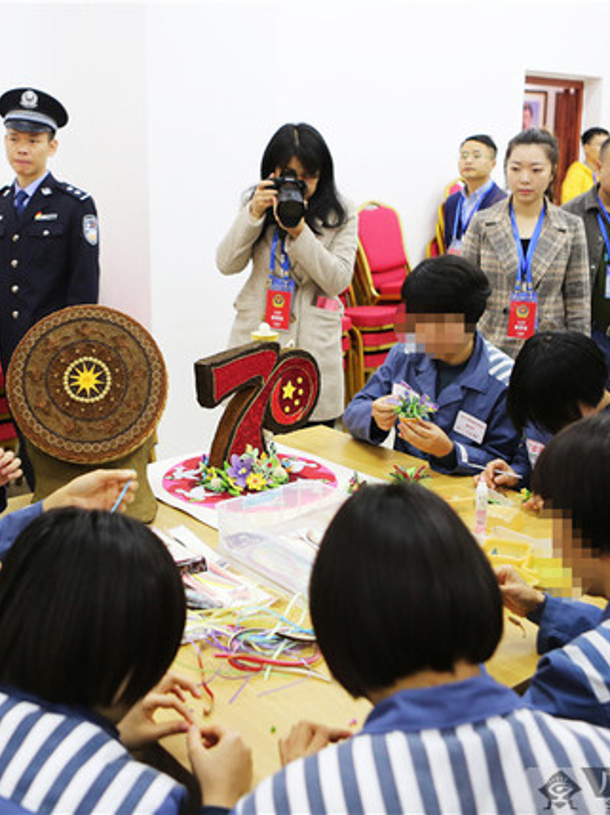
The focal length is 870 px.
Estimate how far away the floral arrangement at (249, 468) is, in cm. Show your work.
Edges: (199, 485), (285, 460)
Actual span ≈ 23.0 cm
Span in pixels = √((285 - 199)² + (485 - 460)²) = 90 px
Distance = focal length · actual span / span in pixels = 870 · 23.0 / 90 = 222.3 cm
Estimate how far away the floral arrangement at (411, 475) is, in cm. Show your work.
Edges: (389, 475), (429, 474)
Actual span ≈ 10.4 cm
Span in pixels = √((429 - 389)² + (475 - 474)²) = 40 px
Distance = focal length · actual span / span in pixels = 870 · 10.4 / 40 = 226.2 cm
